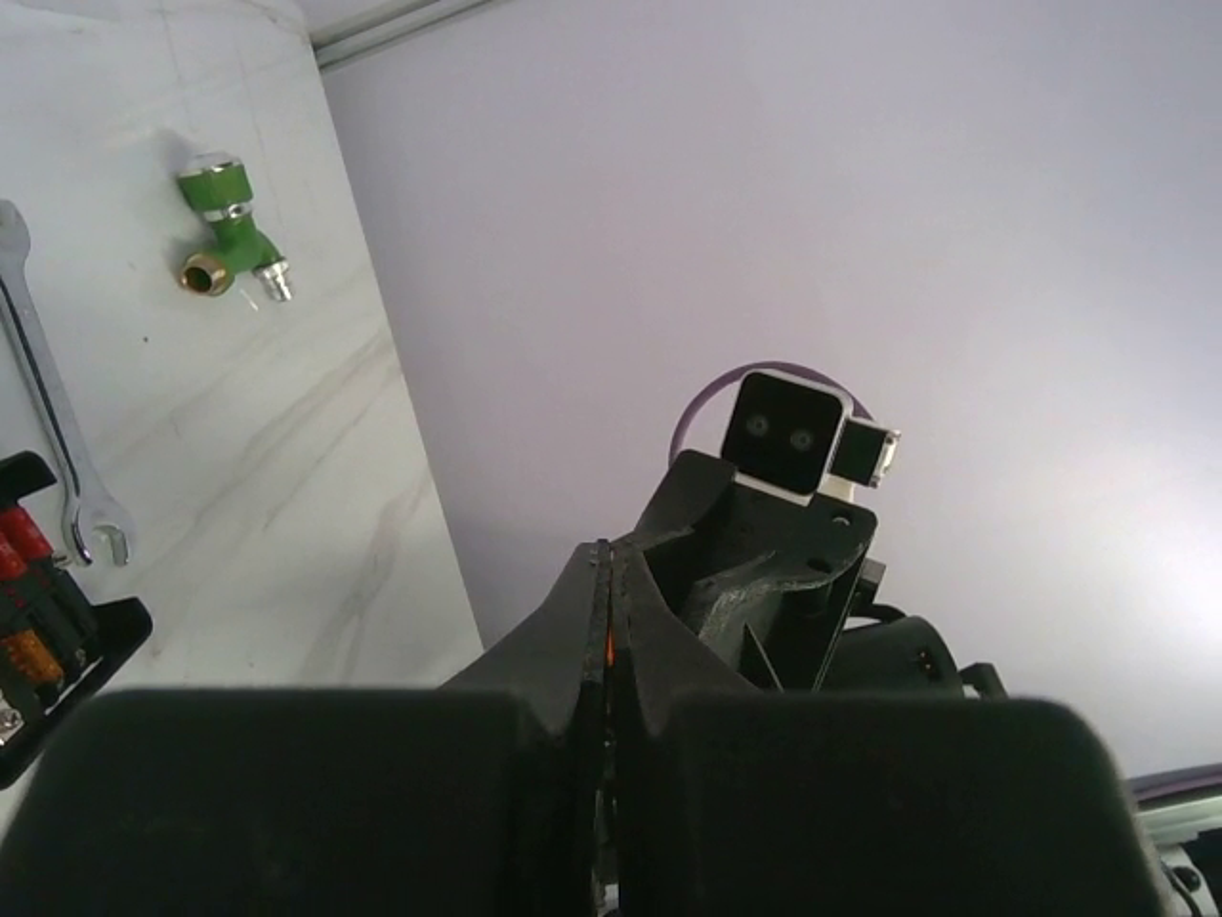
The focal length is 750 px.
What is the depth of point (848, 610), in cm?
24.6
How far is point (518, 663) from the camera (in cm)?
8.6
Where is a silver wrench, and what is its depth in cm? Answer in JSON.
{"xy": [90, 511], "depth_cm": 32.2}
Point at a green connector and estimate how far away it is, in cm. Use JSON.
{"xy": [214, 182], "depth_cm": 45.8}
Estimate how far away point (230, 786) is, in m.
0.032
